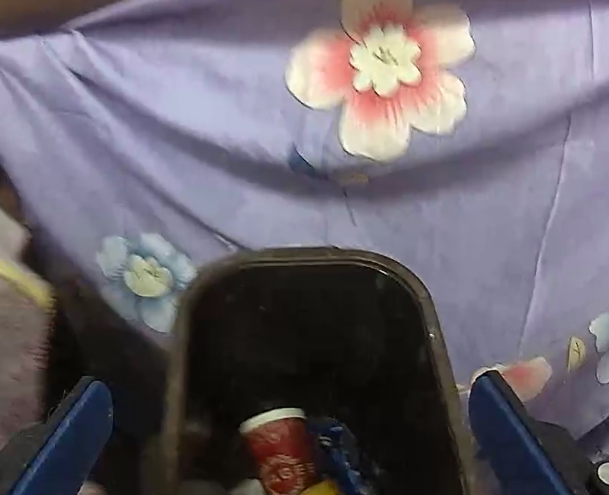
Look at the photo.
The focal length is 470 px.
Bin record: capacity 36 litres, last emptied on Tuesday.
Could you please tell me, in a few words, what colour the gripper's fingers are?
Blue and black

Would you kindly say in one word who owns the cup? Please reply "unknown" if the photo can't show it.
Unknown

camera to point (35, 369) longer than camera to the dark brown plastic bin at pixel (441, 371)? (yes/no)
No.

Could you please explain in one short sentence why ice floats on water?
Ice floats because it is less dense than liquid water.

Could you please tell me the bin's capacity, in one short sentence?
The bin's capacity is 36 litres.

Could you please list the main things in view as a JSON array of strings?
["flowered cloth", "bin", "paper cup", "blue wrapper", "gripper fingers"]

